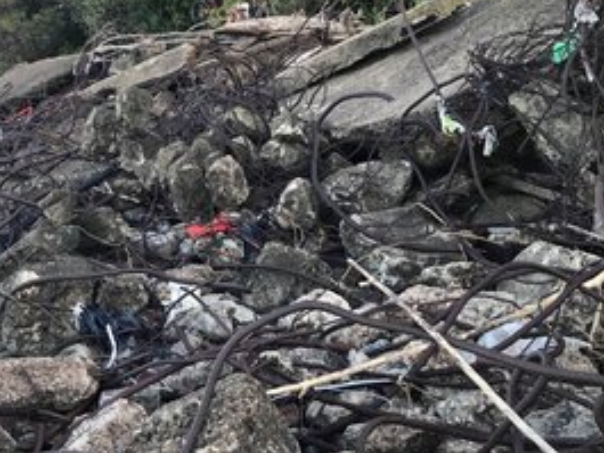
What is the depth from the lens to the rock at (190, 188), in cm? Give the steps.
Opposite edges: (185, 154), (197, 221)
Physical size across the line of sight ≈ 26.5 cm
Size in the image = sqrt((197 - 185)^2 + (221 - 154)^2) = 68 px
Focal length ≈ 890 px
Depth = focal length * physical size / size in the image = 890 * 26.5 / 68 = 346.8 cm
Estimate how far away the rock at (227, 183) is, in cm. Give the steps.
Opposite edges: (227, 155), (227, 211)
Physical size across the line of sight ≈ 21.5 cm
Size in the image = 211 - 155 = 56 px
Depth = focal length * physical size / size in the image = 890 * 21.5 / 56 = 341.7 cm
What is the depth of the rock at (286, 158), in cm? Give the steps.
Opposite edges: (258, 152), (307, 161)
Physical size across the line of sight ≈ 20.3 cm
Size in the image = sqrt((307 - 258)^2 + (161 - 152)^2) = 50 px
Depth = focal length * physical size / size in the image = 890 * 20.3 / 50 = 361.3 cm
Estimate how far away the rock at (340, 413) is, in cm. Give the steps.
Opposite edges: (306, 422), (384, 396)
Physical size across the line of sight ≈ 17.0 cm
Size in the image = sqrt((384 - 306)^2 + (422 - 396)^2) = 82 px
Depth = focal length * physical size / size in the image = 890 * 17.0 / 82 = 184.5 cm
